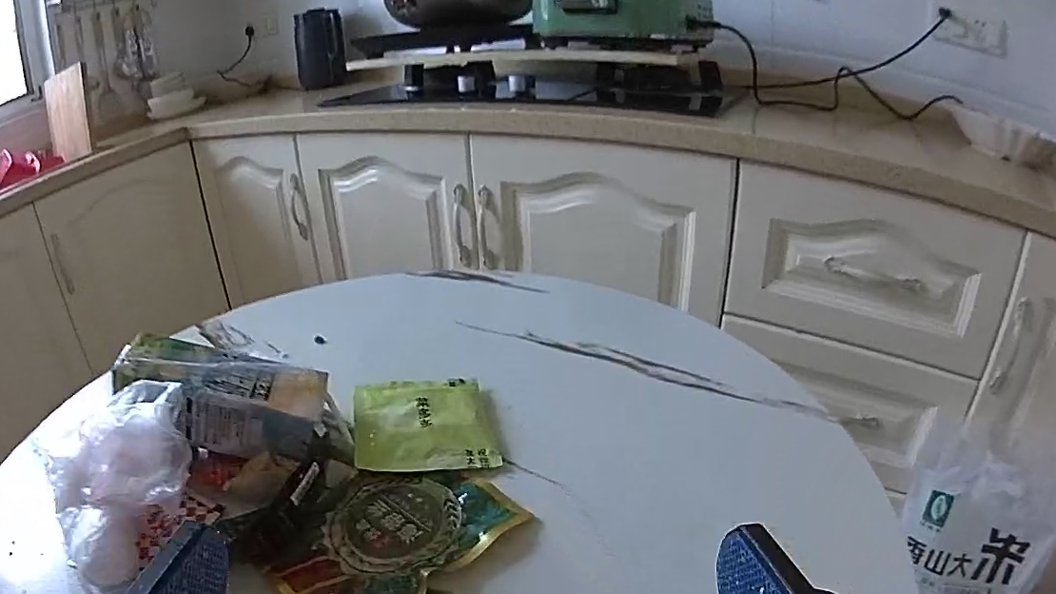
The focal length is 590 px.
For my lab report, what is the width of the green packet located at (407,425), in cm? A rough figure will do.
Maybe 8 centimetres.
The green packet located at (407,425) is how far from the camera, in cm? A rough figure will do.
It's roughly 32 centimetres from the lens.
